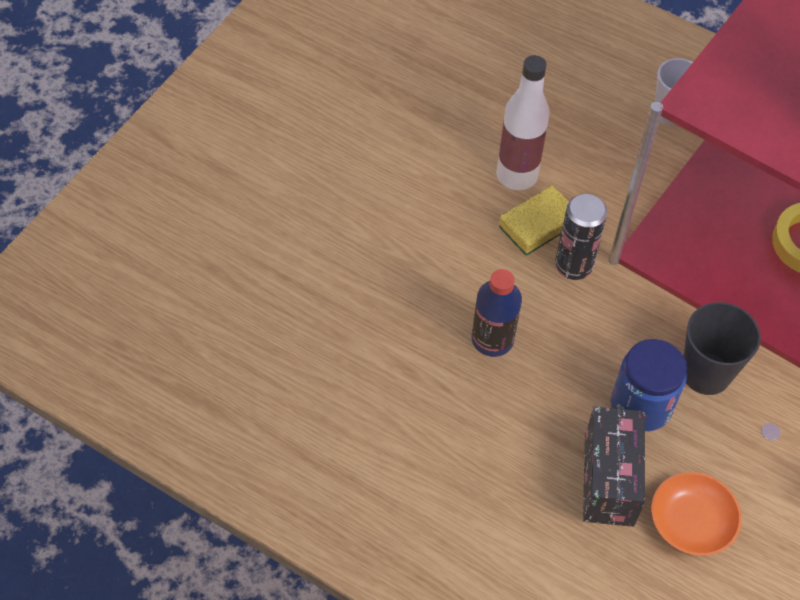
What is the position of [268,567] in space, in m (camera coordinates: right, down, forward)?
(-0.250, 0.508, 2.629)

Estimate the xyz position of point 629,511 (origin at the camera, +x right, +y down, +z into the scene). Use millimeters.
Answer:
(275, 253, 1657)

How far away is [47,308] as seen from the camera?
72.40 inches

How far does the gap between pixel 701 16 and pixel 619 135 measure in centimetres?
153.8

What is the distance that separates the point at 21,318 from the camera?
1.830 m

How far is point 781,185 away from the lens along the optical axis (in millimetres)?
1967

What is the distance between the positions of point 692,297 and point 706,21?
1740 mm

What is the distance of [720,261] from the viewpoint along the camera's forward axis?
6.214 feet

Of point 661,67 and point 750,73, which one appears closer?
point 750,73

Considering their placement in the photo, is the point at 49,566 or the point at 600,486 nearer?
the point at 600,486

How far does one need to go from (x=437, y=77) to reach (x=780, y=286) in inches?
23.29

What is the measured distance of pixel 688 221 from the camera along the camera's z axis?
6.328ft

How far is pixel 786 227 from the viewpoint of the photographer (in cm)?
189.8

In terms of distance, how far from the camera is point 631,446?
65.67 inches

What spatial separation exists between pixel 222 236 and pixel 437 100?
1.285 feet

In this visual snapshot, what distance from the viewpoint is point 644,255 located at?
1.896 meters
